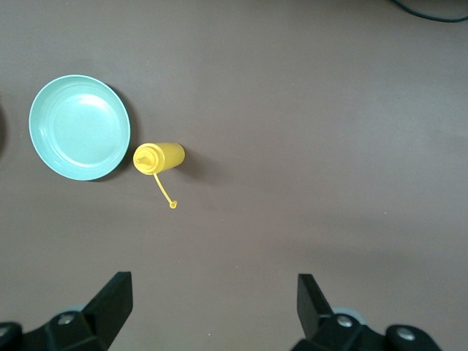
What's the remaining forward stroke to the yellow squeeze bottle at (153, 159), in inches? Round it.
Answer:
10
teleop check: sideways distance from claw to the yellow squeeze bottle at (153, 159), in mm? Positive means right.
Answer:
-106
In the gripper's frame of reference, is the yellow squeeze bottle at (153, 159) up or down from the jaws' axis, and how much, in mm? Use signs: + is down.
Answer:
-56
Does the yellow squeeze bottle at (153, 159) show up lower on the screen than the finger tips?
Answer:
no
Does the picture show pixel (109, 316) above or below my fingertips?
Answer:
below
